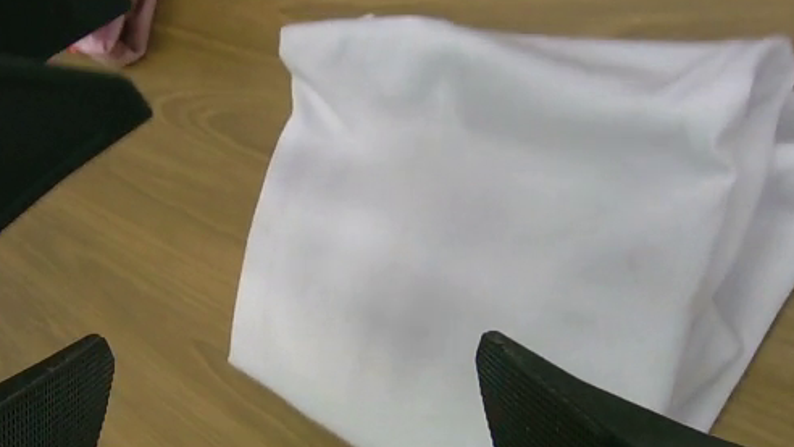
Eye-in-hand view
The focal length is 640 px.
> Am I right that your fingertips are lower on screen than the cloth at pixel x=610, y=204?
Yes.
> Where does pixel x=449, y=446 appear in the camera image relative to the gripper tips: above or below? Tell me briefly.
In the camera image, pixel x=449, y=446 is below the gripper tips.
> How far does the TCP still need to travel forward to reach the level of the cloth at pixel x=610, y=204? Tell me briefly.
7.9 cm from the fingertips.
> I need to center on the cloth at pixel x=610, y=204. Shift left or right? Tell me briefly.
Right.
